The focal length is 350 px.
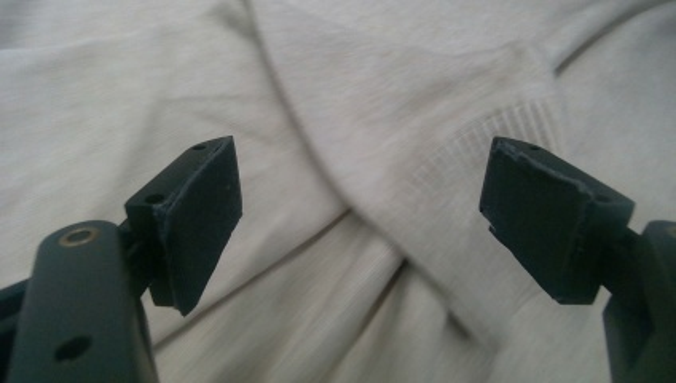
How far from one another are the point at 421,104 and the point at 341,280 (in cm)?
9.5

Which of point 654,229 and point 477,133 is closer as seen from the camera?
point 654,229

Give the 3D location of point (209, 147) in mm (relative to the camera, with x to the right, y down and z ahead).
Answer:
(-35, -12, 93)

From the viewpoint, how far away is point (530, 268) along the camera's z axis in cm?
8.8

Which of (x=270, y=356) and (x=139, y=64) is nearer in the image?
(x=270, y=356)

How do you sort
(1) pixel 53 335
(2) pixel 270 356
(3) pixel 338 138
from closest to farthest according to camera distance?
(1) pixel 53 335 < (2) pixel 270 356 < (3) pixel 338 138

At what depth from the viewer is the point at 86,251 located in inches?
2.55

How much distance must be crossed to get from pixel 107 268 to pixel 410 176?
4.67 inches

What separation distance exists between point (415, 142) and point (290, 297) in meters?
0.09

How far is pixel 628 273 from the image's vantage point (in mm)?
68

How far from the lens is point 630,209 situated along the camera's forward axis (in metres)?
0.07

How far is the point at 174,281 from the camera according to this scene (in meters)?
0.07

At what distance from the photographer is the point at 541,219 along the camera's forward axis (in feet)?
0.28

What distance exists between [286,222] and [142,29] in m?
0.12

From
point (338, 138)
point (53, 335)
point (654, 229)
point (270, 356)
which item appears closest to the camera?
point (53, 335)

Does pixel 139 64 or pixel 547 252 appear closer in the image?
pixel 547 252

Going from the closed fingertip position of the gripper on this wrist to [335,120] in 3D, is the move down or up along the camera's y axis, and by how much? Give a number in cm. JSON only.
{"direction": "up", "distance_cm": 2.7}

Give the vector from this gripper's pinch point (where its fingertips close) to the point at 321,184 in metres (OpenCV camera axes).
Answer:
(-0.012, 0.002, 0.038)

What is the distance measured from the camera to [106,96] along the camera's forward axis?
14.7 centimetres

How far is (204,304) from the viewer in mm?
122

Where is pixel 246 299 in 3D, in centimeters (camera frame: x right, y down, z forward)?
(-3.3, 3.9, 12.5)

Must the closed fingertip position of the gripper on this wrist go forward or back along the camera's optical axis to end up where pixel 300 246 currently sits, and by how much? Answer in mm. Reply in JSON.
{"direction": "forward", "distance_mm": 28}

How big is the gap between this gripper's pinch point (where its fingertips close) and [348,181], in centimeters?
4.1

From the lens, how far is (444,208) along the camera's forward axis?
14.5cm

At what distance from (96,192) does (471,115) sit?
0.535ft

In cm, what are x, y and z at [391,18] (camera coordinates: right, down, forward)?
(3.0, -9.7, 19.3)

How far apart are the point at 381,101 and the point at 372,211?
0.187 feet
